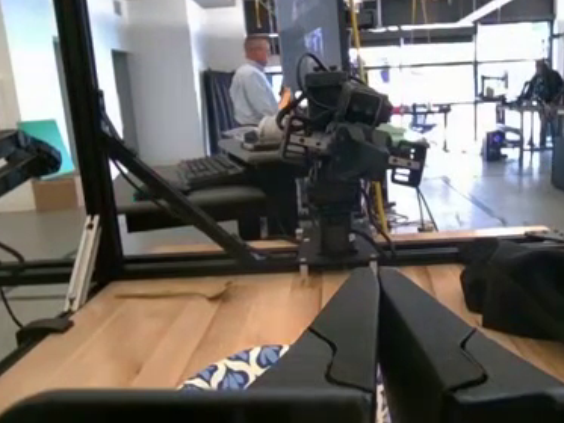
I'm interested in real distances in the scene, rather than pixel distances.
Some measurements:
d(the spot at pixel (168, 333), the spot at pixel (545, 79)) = 521.0 centimeters.
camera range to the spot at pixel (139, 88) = 550.3 centimeters.
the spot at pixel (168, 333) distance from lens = 60.4 centimeters.
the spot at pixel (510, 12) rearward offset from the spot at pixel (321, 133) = 431.4 centimeters.
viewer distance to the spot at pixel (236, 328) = 60.0 centimeters.
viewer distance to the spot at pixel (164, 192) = 76.1 centimeters.
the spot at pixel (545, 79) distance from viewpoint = 473.4 centimeters.
